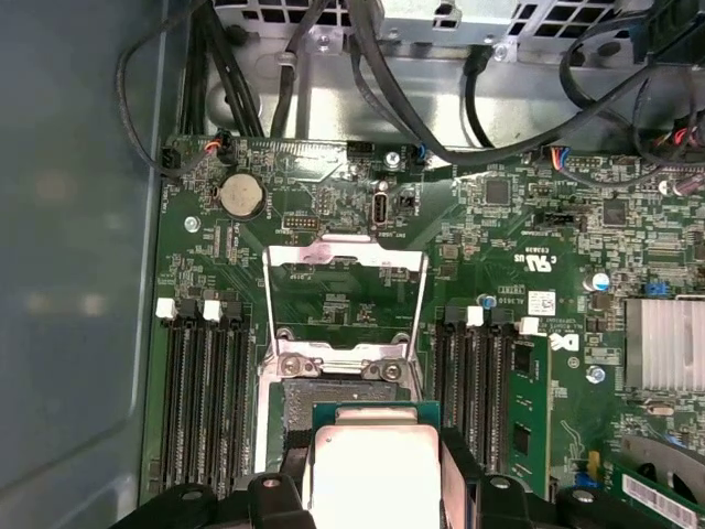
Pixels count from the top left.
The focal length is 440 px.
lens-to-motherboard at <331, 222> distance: 0.210m
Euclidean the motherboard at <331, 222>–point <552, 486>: 0.158m
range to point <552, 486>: 0.197m
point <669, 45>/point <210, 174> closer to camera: Point <669, 45>
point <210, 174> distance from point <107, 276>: 0.068m
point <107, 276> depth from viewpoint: 0.171m
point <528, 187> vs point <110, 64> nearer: Point <110, 64>
